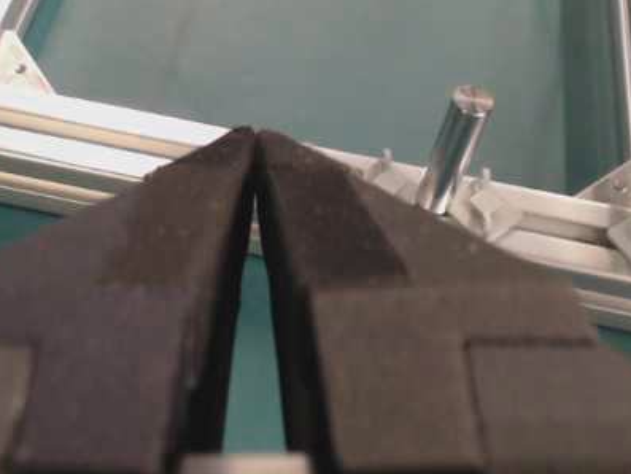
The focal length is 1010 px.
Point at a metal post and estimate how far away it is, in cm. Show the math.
Position in the image: (469, 107)
Edge pixels: (435, 141), (472, 156)
Size in the image = √((472 - 435)² + (156 - 141)²) = 40 px
Actual size ≈ 1.2 cm
Distance from the camera = focal length × actual size / size in the image = 1010 × 1.2 / 40 = 30.3 cm
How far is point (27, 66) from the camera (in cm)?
37.0
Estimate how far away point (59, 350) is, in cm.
7.9
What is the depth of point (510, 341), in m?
0.079
